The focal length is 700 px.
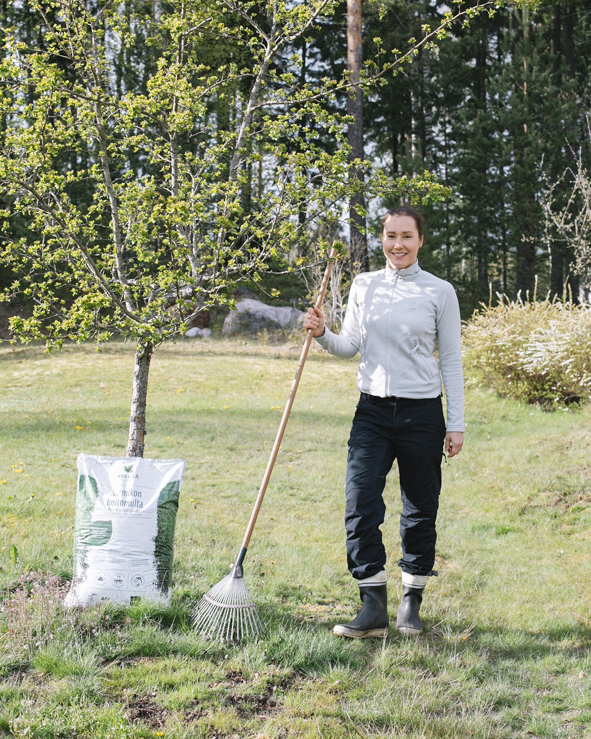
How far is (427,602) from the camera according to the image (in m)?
3.79

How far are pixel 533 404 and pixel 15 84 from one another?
8455mm

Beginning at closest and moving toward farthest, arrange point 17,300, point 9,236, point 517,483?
1. point 9,236
2. point 517,483
3. point 17,300

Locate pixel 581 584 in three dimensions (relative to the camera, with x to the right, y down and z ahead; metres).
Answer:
(1.70, 1.27, 4.15)

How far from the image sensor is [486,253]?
2161cm

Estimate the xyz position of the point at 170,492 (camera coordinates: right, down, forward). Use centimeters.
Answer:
(-58, 57, 325)

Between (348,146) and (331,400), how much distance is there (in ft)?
24.5

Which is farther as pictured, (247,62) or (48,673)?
(247,62)

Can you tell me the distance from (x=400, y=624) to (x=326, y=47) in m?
23.7

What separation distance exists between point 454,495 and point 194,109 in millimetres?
4133

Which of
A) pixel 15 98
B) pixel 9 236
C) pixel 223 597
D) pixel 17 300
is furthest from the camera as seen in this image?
pixel 17 300

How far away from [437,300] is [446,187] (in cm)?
66

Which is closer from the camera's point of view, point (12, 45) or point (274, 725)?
point (274, 725)

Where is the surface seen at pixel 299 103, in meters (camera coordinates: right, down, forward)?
(0.02, -1.51, 3.97)

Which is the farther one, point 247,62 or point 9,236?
point 247,62

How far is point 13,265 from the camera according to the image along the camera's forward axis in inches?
154

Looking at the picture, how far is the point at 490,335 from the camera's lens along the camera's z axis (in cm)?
1064

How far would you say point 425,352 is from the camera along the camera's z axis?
337 centimetres

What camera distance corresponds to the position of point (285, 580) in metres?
3.97

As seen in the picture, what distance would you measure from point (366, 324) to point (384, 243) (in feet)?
1.33

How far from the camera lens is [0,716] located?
92.0 inches

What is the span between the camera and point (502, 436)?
28.0ft

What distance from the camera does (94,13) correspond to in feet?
55.6
